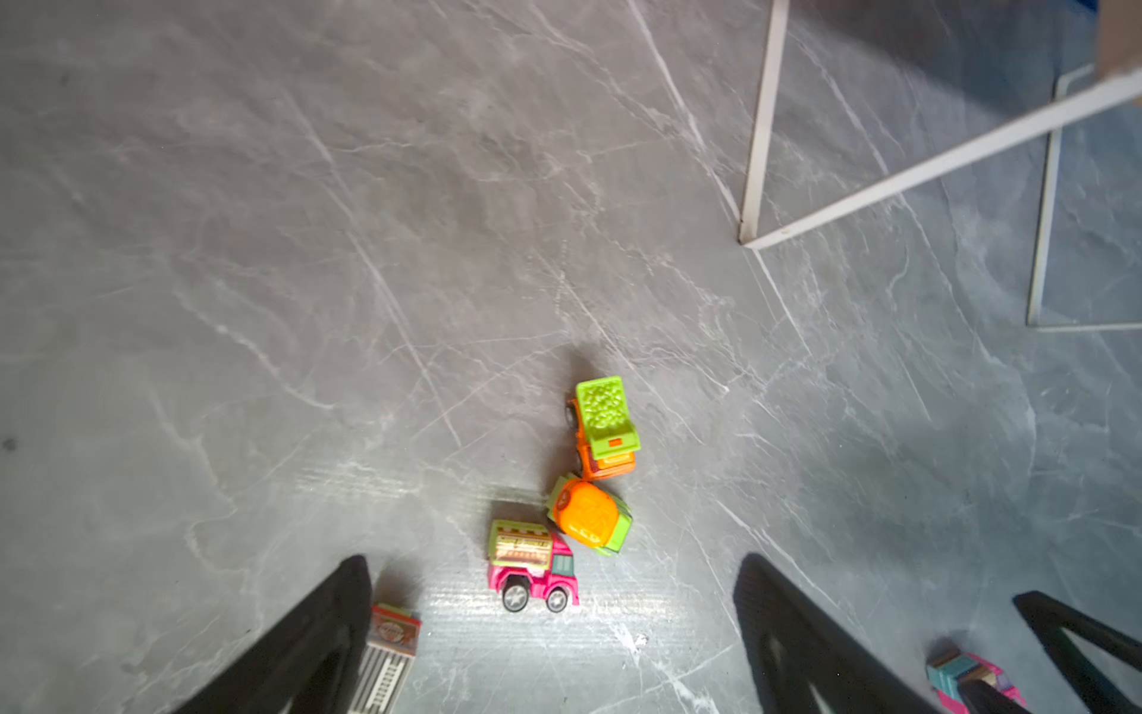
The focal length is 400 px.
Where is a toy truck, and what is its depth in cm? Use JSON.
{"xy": [529, 554], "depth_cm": 20.0}
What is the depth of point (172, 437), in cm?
18.5
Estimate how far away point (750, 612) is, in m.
0.090
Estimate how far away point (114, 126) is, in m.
0.181
